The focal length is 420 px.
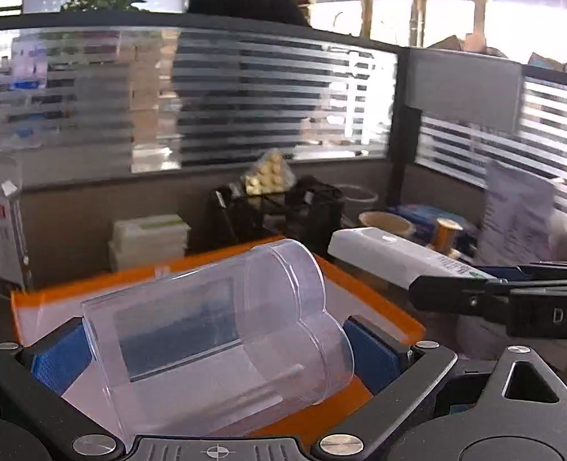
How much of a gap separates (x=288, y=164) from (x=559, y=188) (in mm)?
446

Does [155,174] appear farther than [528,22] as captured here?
No

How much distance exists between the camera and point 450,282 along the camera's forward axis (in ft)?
0.67

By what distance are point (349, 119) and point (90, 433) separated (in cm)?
71.4

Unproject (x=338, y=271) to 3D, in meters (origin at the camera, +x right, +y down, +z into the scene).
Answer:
(0.053, 0.039, 0.406)

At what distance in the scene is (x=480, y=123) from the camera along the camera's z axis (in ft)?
2.12

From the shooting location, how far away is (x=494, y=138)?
2.093 feet

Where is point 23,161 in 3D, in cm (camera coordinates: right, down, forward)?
(-31.9, -8.6, 44.6)

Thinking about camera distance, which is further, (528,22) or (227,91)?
(528,22)

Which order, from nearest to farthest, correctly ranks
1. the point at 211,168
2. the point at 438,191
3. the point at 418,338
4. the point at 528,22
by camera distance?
the point at 418,338
the point at 211,168
the point at 438,191
the point at 528,22

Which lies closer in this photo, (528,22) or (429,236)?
(429,236)

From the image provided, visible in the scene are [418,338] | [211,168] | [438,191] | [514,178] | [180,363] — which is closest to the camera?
[180,363]

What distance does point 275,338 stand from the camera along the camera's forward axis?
0.13 m

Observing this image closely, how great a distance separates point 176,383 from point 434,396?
0.07 metres

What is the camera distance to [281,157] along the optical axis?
2.129 ft

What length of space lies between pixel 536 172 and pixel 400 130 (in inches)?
11.50

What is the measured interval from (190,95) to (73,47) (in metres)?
0.17

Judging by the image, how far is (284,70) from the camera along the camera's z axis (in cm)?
61.0

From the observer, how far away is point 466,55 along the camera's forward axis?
641 mm

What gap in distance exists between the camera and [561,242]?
0.35 m

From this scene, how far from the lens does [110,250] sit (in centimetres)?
53.4

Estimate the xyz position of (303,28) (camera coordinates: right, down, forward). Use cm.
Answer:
(3.9, -31.2, 60.2)

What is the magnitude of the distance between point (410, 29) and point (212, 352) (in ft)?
16.10
